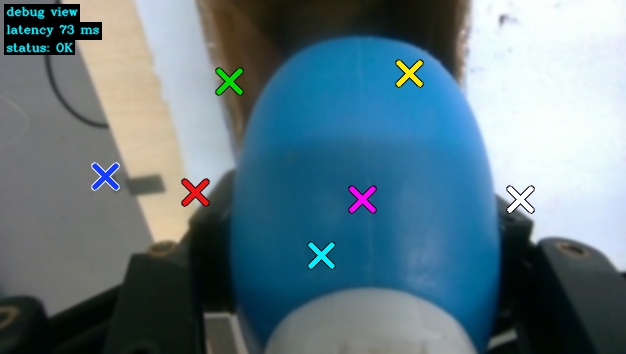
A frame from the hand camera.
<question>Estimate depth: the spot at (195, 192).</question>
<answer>13.7 inches</answer>
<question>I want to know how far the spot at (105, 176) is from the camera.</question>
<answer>43.8 inches</answer>
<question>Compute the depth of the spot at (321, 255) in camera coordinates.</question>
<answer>2.4 inches</answer>
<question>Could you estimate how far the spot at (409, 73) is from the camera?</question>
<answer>2.9 inches</answer>
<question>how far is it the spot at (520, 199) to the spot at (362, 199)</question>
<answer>12.3 inches</answer>
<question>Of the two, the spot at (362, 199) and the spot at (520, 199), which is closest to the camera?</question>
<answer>the spot at (362, 199)</answer>
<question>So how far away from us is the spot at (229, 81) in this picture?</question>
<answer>5.3 inches</answer>
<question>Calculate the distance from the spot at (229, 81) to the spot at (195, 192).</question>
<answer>9.5 inches</answer>
